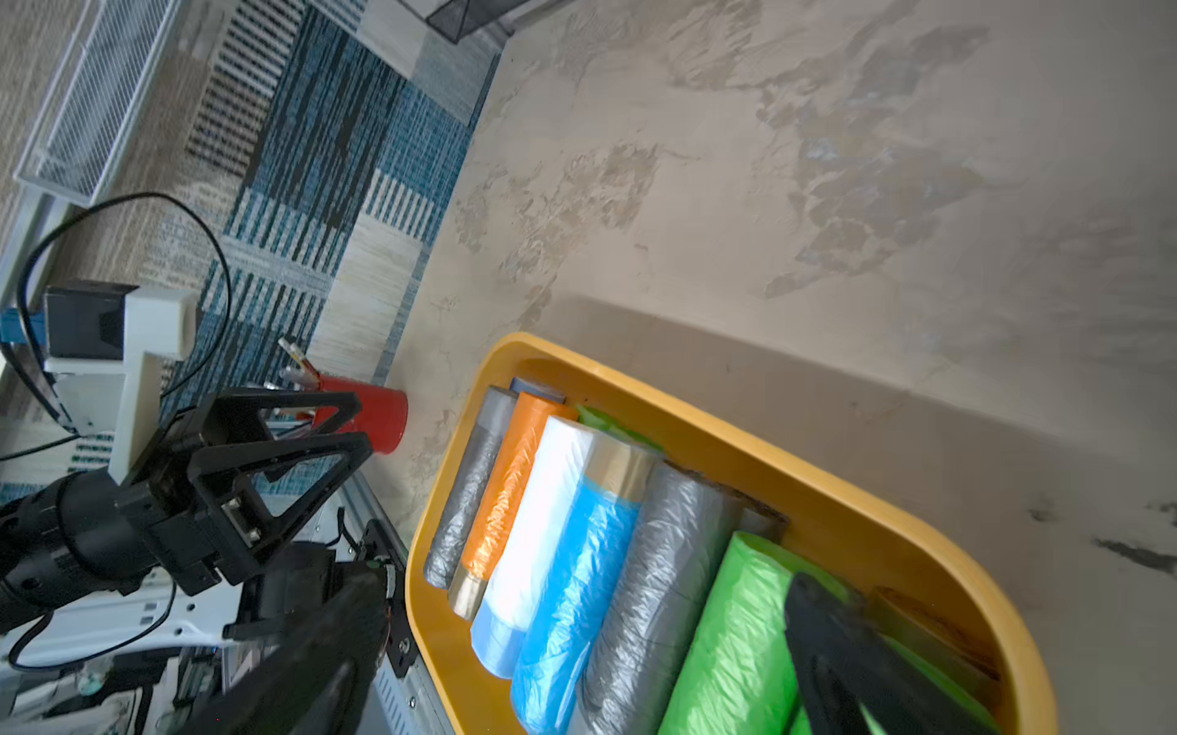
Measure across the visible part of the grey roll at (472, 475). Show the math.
True size ≈ 15.0 cm
Opposite edges: (433, 585), (503, 390)
Size in pixels = sqrt((503 - 433)^2 + (585 - 390)^2) = 207 px
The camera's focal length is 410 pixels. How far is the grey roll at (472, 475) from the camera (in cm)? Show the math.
Depth = focal length * true size / size in pixels = 410 * 15.0 / 207 = 29.7 cm
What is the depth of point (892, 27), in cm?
26.9
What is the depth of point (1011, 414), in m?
0.190
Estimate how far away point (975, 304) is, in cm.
20.8
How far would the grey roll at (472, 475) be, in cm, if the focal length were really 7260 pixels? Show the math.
Depth = focal length * true size / size in pixels = 7260 * 15.0 / 207 = 526.1 cm
